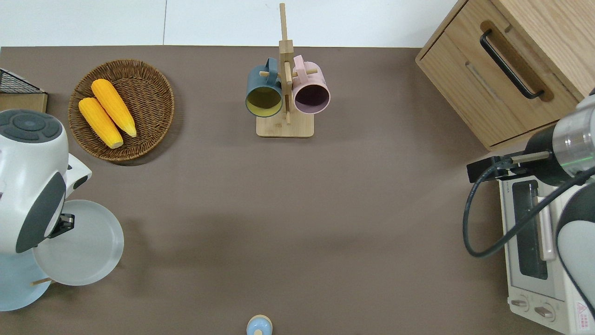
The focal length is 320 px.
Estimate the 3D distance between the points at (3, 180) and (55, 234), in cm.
28.9
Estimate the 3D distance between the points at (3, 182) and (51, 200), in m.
0.05
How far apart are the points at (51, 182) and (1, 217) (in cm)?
6.6
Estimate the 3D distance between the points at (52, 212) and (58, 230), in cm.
25.2
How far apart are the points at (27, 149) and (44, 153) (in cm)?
1.8
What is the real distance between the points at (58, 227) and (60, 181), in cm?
24.1
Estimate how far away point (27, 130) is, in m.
0.40
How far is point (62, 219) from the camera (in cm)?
59.5
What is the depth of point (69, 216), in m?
0.61
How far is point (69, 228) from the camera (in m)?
0.61
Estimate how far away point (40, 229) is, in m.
0.40
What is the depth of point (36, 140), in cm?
39.5
